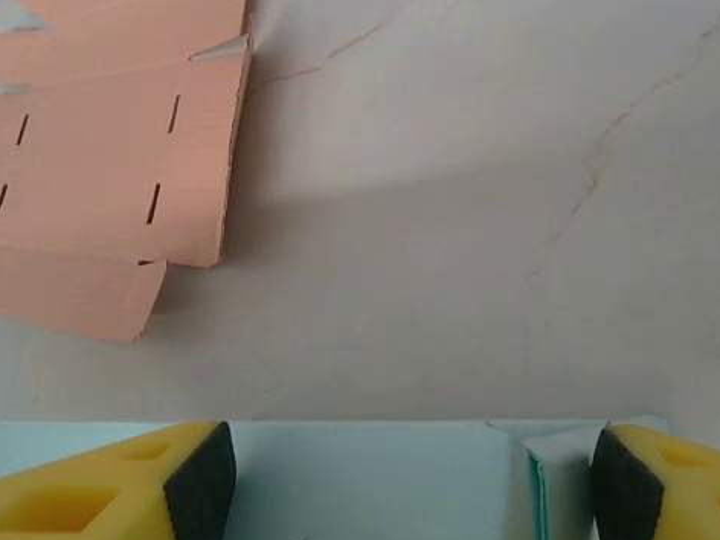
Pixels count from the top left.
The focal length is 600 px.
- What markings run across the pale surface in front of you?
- Thin, irregular reddish-brown lines that look like cracks or veins run across it.
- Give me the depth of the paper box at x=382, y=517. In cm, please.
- 8.4 cm.
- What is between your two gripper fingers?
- a pale blue, box-like object
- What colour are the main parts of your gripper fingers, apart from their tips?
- yellow
